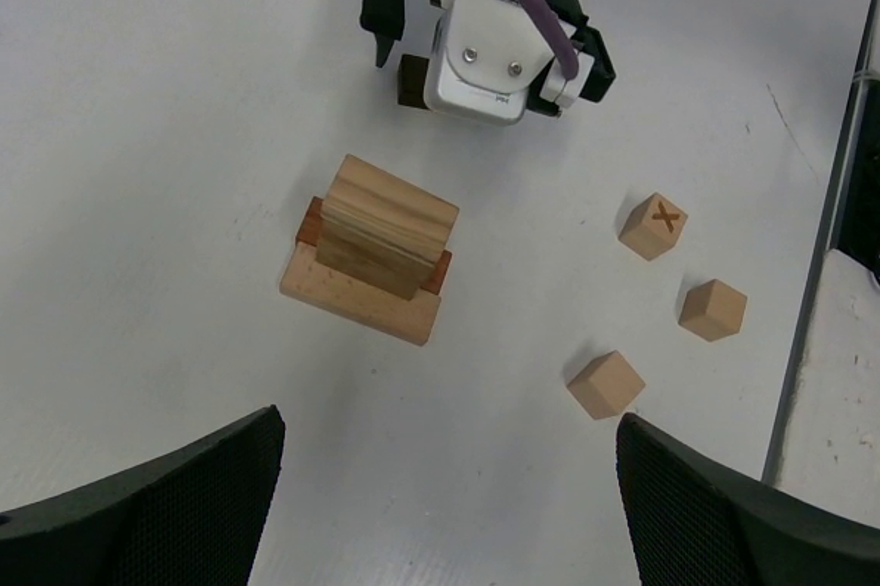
Q: As seen from the wrist camera, should the tan block at pixel (653, 228) be pushed left or right so that it lines up with the gripper?
A: Left
Q: Could you work out how the tan block at pixel (653, 228) must move to reach the light tan cube at pixel (607, 385), in terms of the camera's left/right, up/down and forward/back?
A: Left by 4.1 cm, down by 10.6 cm, back by 3.7 cm
